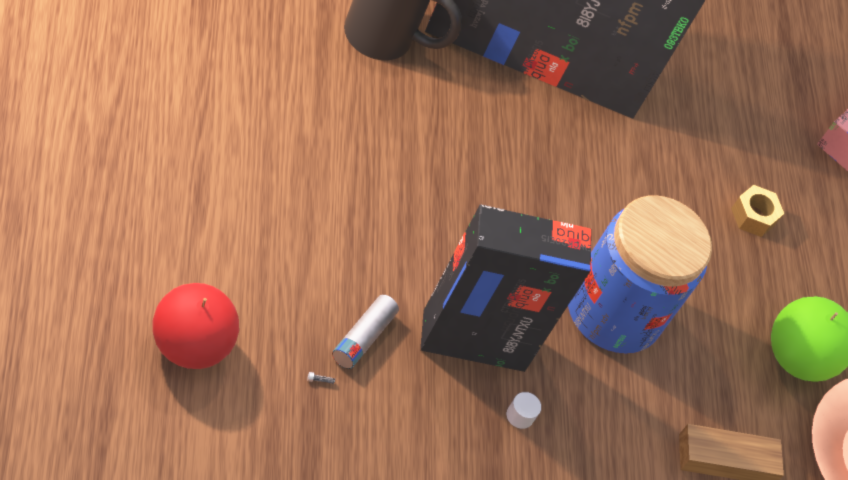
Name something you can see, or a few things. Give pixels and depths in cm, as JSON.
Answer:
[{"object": "cap", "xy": [523, 410], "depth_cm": 155.4}, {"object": "jar", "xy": [641, 274], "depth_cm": 154.1}]

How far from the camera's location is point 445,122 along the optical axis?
172.0cm

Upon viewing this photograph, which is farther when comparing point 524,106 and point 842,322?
point 524,106

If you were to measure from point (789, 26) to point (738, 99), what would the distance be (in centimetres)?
12.4

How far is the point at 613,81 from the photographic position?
175.1 cm

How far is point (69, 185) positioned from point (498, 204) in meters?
0.376

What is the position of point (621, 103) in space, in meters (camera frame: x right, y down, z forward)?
(0.184, -0.127, 1.771)

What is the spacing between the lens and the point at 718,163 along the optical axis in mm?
1783

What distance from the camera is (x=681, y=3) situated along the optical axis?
5.421 feet

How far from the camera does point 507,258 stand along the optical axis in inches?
57.48

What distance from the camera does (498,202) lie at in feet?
5.537

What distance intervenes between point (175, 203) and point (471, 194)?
10.47 inches

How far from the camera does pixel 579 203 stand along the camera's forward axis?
5.617 feet

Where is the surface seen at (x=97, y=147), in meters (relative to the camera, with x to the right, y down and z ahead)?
(-0.275, -0.078, 1.604)

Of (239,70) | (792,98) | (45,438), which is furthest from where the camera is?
(792,98)

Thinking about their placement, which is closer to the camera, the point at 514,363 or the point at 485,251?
the point at 485,251

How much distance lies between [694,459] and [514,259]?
25.4cm

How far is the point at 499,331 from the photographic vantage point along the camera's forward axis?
1.548 metres
